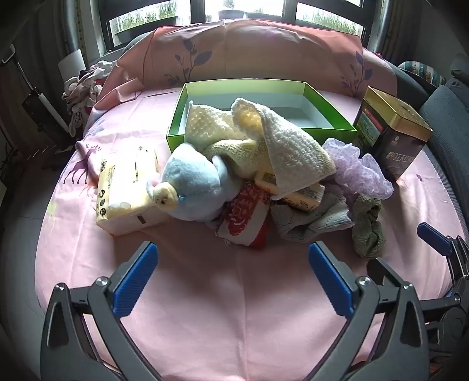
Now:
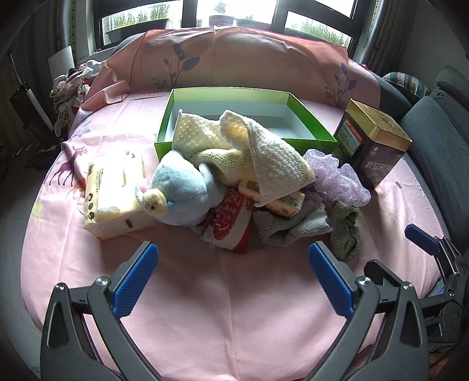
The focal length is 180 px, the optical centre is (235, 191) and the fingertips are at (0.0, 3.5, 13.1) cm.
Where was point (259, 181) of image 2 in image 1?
[275, 172]
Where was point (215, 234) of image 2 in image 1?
[230, 229]
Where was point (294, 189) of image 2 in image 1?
[314, 180]
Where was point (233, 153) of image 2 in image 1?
[247, 143]
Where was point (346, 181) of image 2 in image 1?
[368, 172]
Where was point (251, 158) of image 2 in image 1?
[266, 147]
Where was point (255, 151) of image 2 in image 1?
[270, 139]
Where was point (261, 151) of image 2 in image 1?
[276, 140]
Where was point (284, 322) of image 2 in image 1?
[300, 323]
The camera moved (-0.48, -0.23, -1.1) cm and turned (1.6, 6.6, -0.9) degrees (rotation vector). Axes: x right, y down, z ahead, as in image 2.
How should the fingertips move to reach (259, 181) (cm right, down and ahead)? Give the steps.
Match in image 1: (275, 172)
Lens distortion: small
With the camera's turn undone = (275, 172) rotated by (-1.6, -6.6, 0.9) degrees = (254, 178)
Parallax in x = 254 − 259 = -5 px, too small to triangulate
Depth ≈ 15.7 cm
Right of the camera = (x − centre x) × depth / focal length = (259 − 235) × 15.7 / 180 = 2.1 cm
Down from the camera = (y − centre y) × depth / focal length = (181 − 191) × 15.7 / 180 = -0.9 cm
Offset = (right, down, depth) − fingertips = (2.1, -0.9, 15.7) − (0.0, 3.5, 13.1) = (2.1, -4.4, 2.6) cm
Would the fingertips close on that exact spot? no
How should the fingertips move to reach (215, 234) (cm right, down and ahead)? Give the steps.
Match in image 1: (230, 229)
Lens distortion: small
With the camera's turn undone = (230, 229) rotated by (-1.6, -6.6, 0.9) degrees = (208, 234)
Parallax in x = 208 − 215 = -7 px, too small to triangulate
Depth ≈ 19.2 cm
Right of the camera = (x − centre x) × depth / focal length = (215 − 235) × 19.2 / 180 = -2.1 cm
Down from the camera = (y − centre y) × depth / focal length = (234 − 191) × 19.2 / 180 = 4.6 cm
Offset = (right, down, depth) − fingertips = (-2.1, 4.6, 19.2) − (0.0, 3.5, 13.1) = (-2.1, 1.1, 6.1) cm
Would the fingertips close on that exact spot? no
